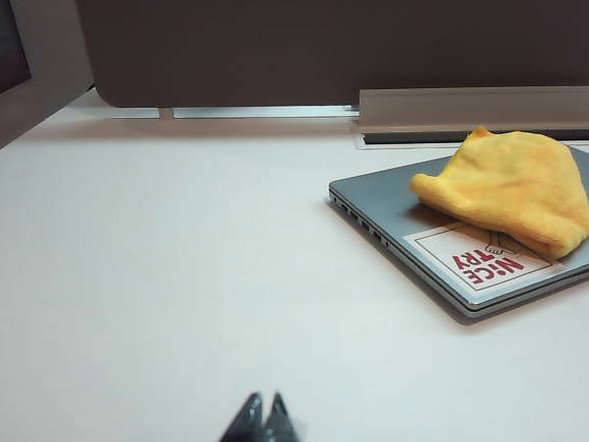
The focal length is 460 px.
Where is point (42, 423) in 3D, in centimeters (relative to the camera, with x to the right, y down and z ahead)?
(-14.5, 11.7, 27.1)

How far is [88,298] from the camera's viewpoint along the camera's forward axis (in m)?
0.37

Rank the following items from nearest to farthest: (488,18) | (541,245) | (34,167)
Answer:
1. (541,245)
2. (34,167)
3. (488,18)

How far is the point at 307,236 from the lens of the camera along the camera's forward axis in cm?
44.1

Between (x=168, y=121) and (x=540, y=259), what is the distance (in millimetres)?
603

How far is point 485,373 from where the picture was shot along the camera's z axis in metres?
0.29

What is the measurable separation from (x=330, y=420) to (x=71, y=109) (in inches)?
30.55

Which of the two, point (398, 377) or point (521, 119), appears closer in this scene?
point (398, 377)

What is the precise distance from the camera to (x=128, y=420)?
0.886 feet

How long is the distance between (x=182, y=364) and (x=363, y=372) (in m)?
0.12

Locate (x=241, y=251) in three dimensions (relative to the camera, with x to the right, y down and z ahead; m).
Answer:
(-0.049, 0.028, 0.421)

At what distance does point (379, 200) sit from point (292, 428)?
253 mm

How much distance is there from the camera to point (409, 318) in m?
0.34

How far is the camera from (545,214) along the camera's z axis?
0.37 metres

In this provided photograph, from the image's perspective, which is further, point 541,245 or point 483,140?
point 483,140

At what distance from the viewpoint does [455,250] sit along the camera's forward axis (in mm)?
375

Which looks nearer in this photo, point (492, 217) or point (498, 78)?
point (492, 217)

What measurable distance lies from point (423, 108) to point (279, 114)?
236mm

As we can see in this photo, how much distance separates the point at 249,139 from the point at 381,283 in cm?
38.0

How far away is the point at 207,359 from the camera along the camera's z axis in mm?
309

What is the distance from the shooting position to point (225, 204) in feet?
1.65

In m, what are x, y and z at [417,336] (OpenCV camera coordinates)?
(0.086, 0.081, 0.319)

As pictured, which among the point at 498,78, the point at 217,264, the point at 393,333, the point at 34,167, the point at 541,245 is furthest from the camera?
the point at 498,78
